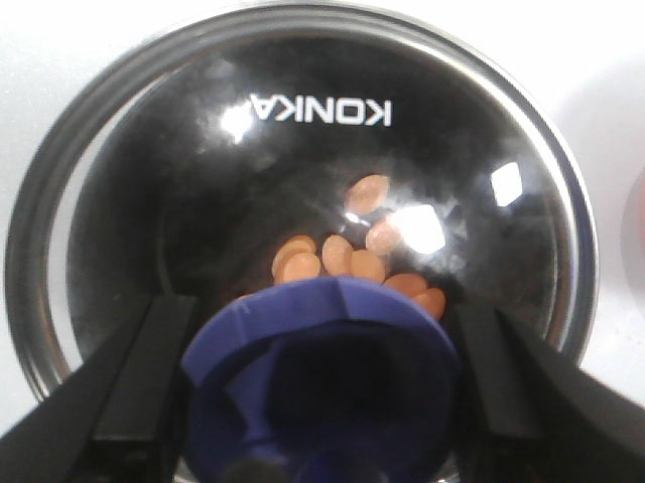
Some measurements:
How much distance lies between the spot at (602, 176) and the spot at (346, 451), point to point?
(A) 0.248 metres
(B) 0.130 metres
Answer: (A)
How much distance lies between the spot at (405, 214) and the spot at (70, 464), point to point?
(A) 0.384 metres
(B) 0.553 metres
(C) 0.185 metres
(D) 0.267 metres
Answer: (C)
How much distance lies between the spot at (239, 104) and the spot at (365, 18), point to point?
(A) 0.109 metres
(B) 0.067 metres
Answer: (B)
Which has the lower depth value, the spot at (346, 451) or the spot at (70, 464)?
(A) the spot at (70, 464)
(B) the spot at (346, 451)
Answer: (A)
